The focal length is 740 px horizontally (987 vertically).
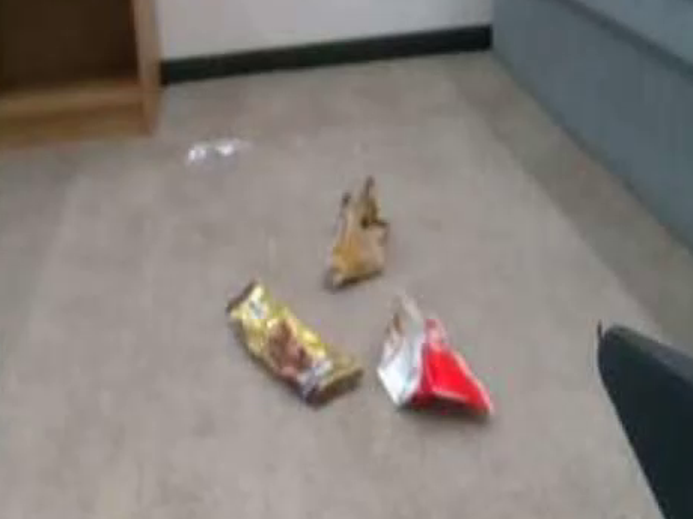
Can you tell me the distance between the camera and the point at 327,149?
145.8 centimetres

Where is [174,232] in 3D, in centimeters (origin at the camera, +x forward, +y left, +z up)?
(119.0, 28.3, 3.3)

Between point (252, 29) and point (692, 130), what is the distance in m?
1.114

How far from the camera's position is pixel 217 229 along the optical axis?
3.927ft

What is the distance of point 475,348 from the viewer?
91.6 cm

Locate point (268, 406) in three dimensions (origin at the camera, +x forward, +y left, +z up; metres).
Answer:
(0.821, 0.088, -0.124)

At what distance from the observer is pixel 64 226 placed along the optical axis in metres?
1.222

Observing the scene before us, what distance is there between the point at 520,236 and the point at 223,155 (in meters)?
0.598

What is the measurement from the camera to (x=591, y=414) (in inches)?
32.08

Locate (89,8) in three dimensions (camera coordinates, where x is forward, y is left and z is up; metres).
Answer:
(1.766, 0.624, 0.459)

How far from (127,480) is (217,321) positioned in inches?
10.90

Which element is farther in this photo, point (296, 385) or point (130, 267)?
point (130, 267)

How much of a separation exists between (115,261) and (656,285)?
0.757m

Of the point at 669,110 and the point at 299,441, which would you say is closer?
the point at 299,441

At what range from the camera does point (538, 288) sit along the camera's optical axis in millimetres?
1029

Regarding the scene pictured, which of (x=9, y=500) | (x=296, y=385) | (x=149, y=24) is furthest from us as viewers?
(x=149, y=24)

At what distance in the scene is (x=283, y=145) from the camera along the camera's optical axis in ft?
4.913

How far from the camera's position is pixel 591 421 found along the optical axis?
805 millimetres

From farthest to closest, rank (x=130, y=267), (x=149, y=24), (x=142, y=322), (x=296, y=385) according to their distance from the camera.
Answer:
1. (x=149, y=24)
2. (x=130, y=267)
3. (x=142, y=322)
4. (x=296, y=385)

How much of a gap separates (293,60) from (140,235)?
32.80 inches

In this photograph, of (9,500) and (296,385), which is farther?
(296,385)

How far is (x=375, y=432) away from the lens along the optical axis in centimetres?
78.8

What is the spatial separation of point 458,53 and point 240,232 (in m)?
0.979
